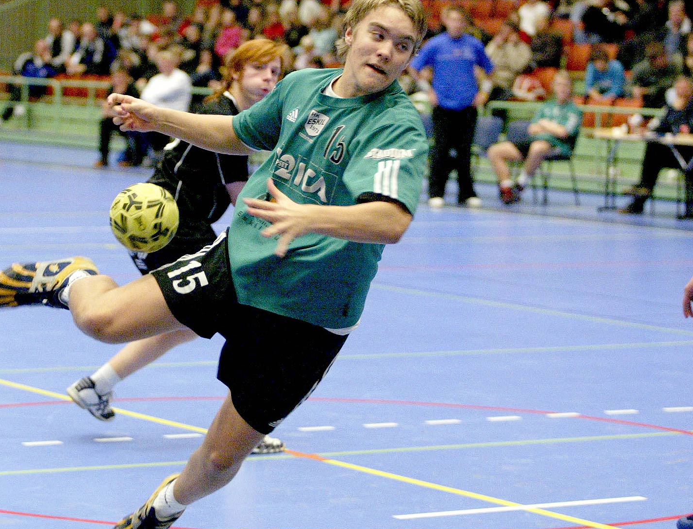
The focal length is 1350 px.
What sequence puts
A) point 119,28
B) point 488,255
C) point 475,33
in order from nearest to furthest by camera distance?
point 488,255 → point 475,33 → point 119,28

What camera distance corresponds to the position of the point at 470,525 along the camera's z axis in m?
4.95

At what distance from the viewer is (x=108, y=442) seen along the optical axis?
6.10 m

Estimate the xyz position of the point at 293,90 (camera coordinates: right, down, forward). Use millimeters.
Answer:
(-165, -543, 4245)

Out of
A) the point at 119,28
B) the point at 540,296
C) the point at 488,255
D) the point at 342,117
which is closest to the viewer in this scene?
the point at 342,117

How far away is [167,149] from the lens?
20.9ft

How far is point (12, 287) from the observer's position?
4701 mm

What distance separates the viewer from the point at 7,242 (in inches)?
521

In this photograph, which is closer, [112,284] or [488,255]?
[112,284]

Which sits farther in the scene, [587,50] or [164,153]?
[587,50]

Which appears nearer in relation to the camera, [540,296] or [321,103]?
[321,103]

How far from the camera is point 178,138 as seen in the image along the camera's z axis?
447 cm

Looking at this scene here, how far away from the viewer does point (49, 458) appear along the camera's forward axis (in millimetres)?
5759

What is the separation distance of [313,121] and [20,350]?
4612 millimetres

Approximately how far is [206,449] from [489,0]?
21.1 metres

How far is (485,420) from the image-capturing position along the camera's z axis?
6679 mm

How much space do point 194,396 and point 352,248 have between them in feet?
10.7

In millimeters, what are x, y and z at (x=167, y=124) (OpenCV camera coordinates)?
(-578, -453, 4390)

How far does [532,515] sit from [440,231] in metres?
10.0

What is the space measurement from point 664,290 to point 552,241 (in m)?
3.20

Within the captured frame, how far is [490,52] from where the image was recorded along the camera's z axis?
817 inches

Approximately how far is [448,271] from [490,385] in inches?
181

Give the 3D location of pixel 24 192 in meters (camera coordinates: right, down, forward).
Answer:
(-4.32, -0.96, 18.25)
